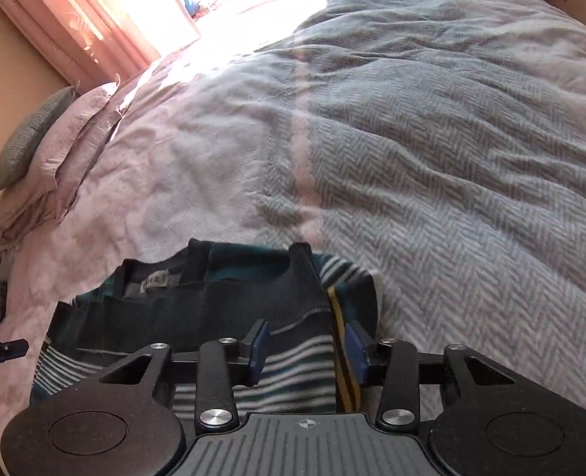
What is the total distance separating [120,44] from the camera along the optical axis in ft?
4.373

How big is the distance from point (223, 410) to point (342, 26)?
65.1 centimetres

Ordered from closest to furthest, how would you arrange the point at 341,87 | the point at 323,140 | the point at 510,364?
the point at 510,364, the point at 323,140, the point at 341,87

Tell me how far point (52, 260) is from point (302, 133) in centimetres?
69.2

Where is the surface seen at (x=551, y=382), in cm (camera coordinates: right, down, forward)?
(15.9, 8.8, 12.6)

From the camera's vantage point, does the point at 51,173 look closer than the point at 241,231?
No

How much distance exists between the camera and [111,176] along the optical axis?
2.048ft

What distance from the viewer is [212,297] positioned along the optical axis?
0.857 ft

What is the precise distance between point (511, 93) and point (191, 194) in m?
0.436

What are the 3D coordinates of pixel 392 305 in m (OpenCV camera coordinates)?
(0.073, 0.049, 0.216)

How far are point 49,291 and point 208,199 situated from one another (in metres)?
0.512

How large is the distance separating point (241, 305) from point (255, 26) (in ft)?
2.876

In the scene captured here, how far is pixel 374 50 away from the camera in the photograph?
0.441 m

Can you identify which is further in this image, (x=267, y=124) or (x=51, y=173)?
(x=51, y=173)

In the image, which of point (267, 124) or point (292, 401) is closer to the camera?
point (292, 401)

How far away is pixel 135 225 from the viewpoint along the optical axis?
0.455 metres

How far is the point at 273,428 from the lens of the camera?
0.054 metres

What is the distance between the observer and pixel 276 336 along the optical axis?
0.693ft

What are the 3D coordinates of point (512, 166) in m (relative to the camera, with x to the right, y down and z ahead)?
(0.199, -0.068, 0.227)

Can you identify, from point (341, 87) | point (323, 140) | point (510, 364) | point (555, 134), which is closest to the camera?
point (510, 364)

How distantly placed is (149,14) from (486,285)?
6.220ft

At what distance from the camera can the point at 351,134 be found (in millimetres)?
327

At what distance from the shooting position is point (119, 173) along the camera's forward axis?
607mm
